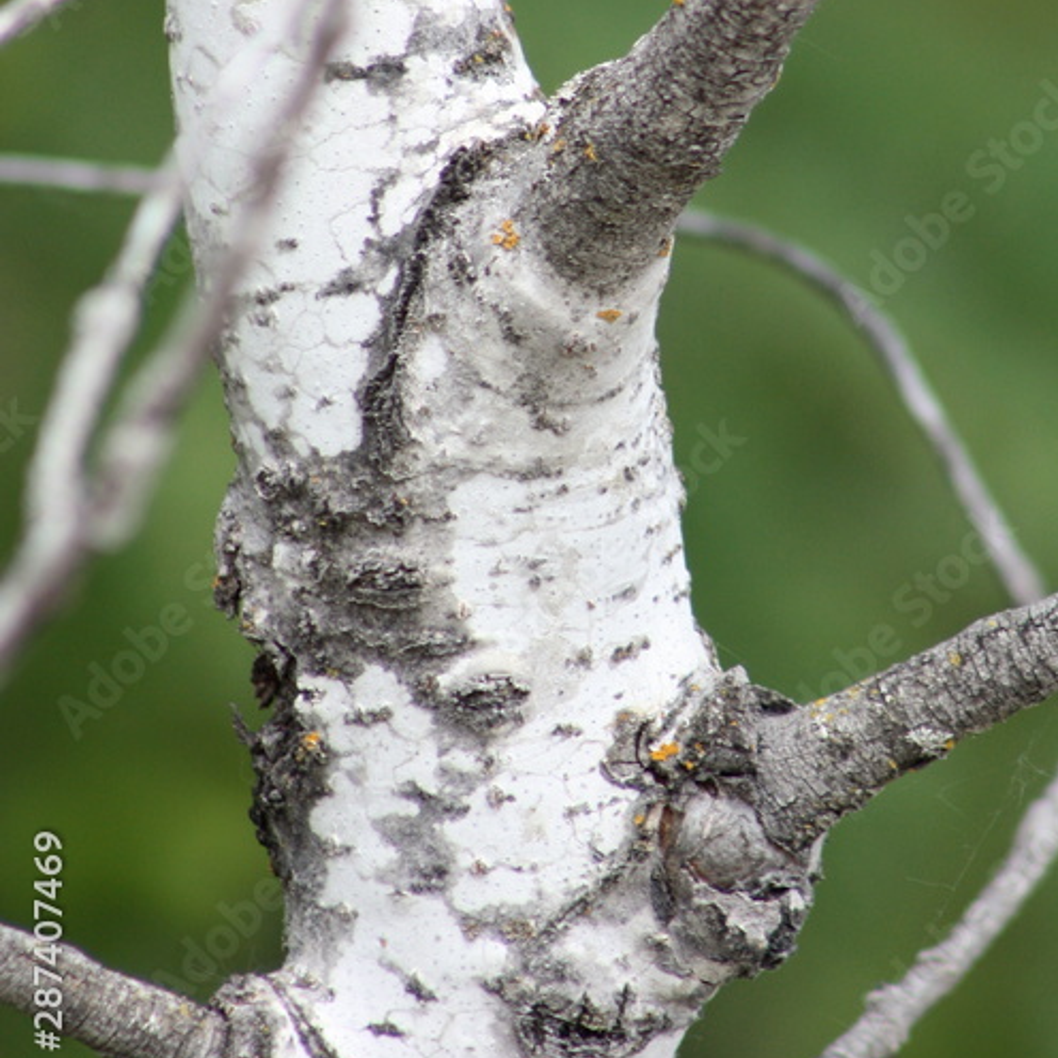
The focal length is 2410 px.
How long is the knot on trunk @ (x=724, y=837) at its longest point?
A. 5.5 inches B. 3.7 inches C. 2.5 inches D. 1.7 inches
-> D. 1.7 inches
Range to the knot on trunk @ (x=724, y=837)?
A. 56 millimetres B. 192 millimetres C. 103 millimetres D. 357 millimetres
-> D. 357 millimetres
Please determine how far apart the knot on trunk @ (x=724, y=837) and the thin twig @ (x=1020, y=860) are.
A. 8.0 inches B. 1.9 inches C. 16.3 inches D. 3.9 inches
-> D. 3.9 inches
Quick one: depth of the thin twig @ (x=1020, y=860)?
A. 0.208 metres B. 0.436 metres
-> B. 0.436 metres
